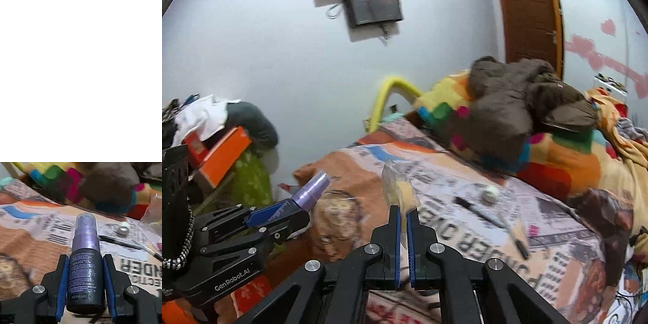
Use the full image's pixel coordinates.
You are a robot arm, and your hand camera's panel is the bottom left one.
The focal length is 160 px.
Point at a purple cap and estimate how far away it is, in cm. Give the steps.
Position in the image: (86, 234)
Edge pixels: (74, 232), (97, 232)
Size in the image = 97 - 74 = 23 px
True size ≈ 1.9 cm
Distance from the camera = focal length · true size / size in the image = 160 · 1.9 / 23 = 13.2 cm
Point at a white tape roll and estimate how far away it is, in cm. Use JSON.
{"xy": [123, 228], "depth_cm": 47.3}
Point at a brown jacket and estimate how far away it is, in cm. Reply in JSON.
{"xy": [117, 166], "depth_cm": 51.9}
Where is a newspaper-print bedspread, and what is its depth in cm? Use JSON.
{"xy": [24, 239], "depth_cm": 41.2}
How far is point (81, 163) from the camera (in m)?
0.755
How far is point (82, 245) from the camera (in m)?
0.117
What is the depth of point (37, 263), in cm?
37.3
